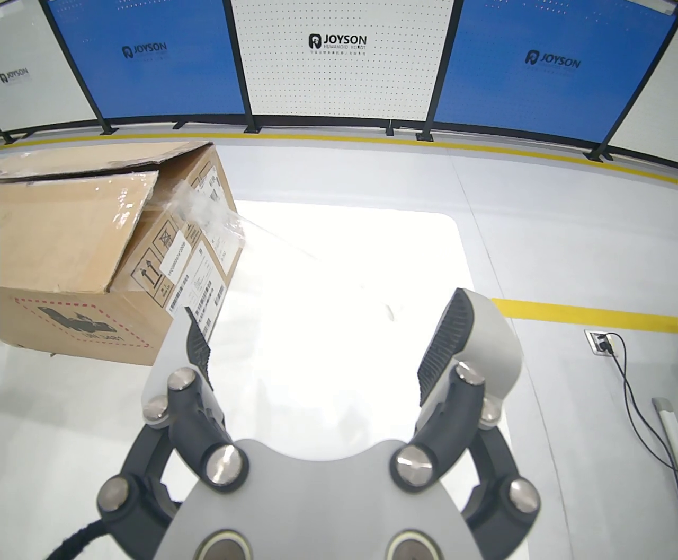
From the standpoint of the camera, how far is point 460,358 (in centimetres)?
8.1

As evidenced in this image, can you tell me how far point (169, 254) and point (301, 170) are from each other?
1.747m

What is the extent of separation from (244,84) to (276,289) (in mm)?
2432

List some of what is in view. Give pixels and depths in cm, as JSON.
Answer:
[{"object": "box", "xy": [96, 249], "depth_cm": 19.4}]

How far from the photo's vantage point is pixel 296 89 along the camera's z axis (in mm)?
2050

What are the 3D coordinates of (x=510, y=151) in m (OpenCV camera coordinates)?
(1.456, -1.055, 1.999)

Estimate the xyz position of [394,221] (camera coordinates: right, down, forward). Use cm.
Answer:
(11.2, -10.4, 46.8)

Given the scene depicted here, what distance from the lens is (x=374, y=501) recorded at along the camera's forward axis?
5.0 cm

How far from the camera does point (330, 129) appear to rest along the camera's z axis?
224.8 centimetres

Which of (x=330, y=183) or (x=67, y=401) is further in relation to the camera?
(x=330, y=183)

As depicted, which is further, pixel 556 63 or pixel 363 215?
pixel 556 63

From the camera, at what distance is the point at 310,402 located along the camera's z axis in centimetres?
29.0

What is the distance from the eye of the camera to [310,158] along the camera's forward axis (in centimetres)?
193.0

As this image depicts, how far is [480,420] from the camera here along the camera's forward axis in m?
0.070

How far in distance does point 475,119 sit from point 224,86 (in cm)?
213.0

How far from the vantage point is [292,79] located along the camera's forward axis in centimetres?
199.7

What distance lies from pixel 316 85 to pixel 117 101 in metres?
1.889

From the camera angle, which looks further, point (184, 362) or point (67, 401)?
point (67, 401)
